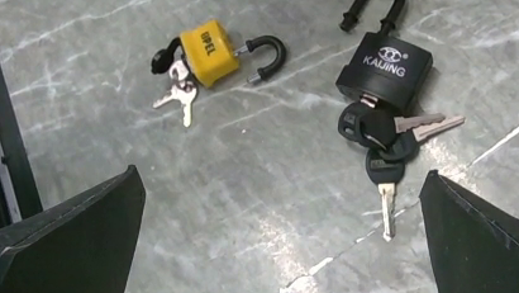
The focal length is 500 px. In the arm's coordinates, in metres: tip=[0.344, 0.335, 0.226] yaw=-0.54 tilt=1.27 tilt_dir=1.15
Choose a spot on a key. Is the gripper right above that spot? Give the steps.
Key: pixel (385, 174)
Where the gripper would land: (404, 258)
Error right in the picture ~ -0.008 m
Error up in the picture ~ 0.056 m
Picture right, in the arm's axes = (cos(yaw), sin(yaw)) = (cos(-0.54), sin(-0.54)) = (0.858, -0.514)
Picture up, in the arm's axes = (-sin(yaw), cos(yaw)) = (0.514, 0.858)
Move = error right * picture right + error up * picture up = -0.008 * (0.858, -0.514) + 0.056 * (0.514, 0.858) = (0.022, 0.052) m
Target = tip + move = (0.344, 0.335) + (0.022, 0.052) = (0.366, 0.387) m
Distance to move = sqrt(0.022**2 + 0.052**2) = 0.056 m
Lined up (within 0.02 m)? 0.056 >= 0.02, so no
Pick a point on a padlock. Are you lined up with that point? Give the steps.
Padlock: pixel (387, 69)
Where the gripper would land: (404, 258)
Error right in the picture ~ 0.002 m
Error up in the picture ~ 0.125 m
Picture right, in the arm's axes = (cos(yaw), sin(yaw)) = (cos(-0.54), sin(-0.54)) = (0.858, -0.514)
Picture up, in the arm's axes = (-sin(yaw), cos(yaw)) = (0.514, 0.858)
Move = error right * picture right + error up * picture up = 0.002 * (0.858, -0.514) + 0.125 * (0.514, 0.858) = (0.066, 0.106) m
Target = tip + move = (0.344, 0.335) + (0.066, 0.106) = (0.410, 0.441) m
Distance to move = sqrt(0.066**2 + 0.106**2) = 0.125 m
Lined up (within 0.02 m)? 0.125 >= 0.02, so no
